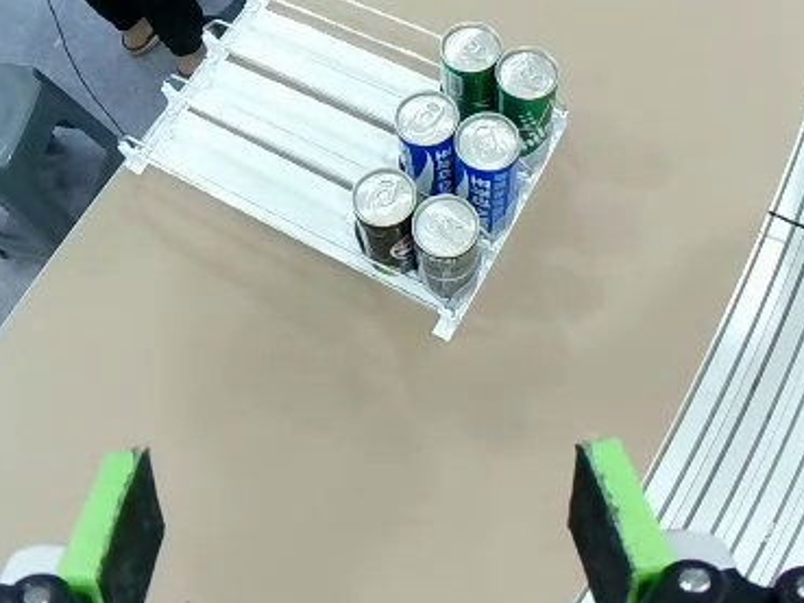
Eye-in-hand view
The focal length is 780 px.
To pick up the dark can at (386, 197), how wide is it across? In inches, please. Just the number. 1.7
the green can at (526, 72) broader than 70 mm No
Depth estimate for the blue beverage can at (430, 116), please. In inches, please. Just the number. 24.2
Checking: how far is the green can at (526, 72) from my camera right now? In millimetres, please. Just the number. 620
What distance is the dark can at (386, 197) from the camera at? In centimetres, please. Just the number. 61.0
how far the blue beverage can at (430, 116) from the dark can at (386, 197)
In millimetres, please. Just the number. 73
